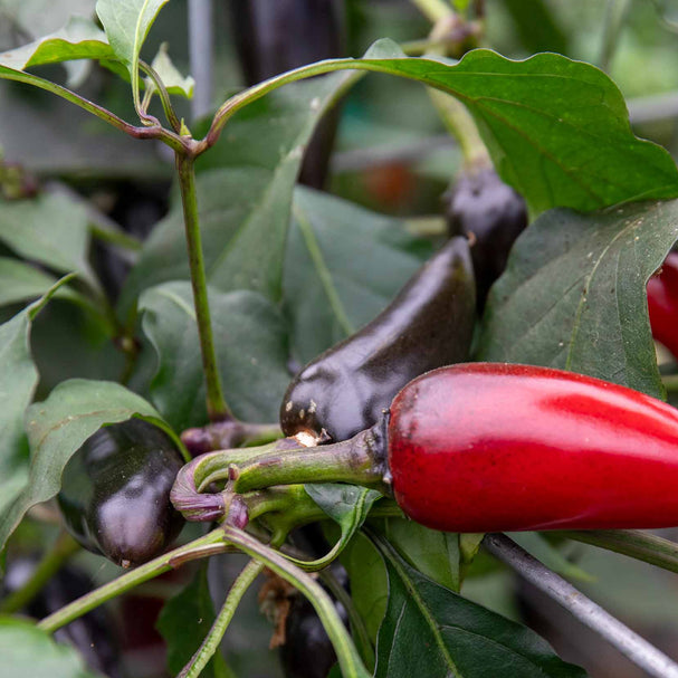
(1) Range to the large green leaf at pixel (545, 125)?
Solution: 24.7 centimetres
(2) Tell me the distance between the camera and the spot at (231, 304).
Solution: 26.4 centimetres
(3) nearer the camera? the red chilli pepper at pixel (562, 457) or the spot at (361, 611)
Solution: The red chilli pepper at pixel (562, 457)
(4) how far is the red chilli pepper at pixel (562, 457) from the plant stem at pixel (201, 288) in real life
Solution: 7.2 centimetres
(5) Find the distance between the plant stem at pixel (201, 288) and the camera.
Solution: 23.2 centimetres
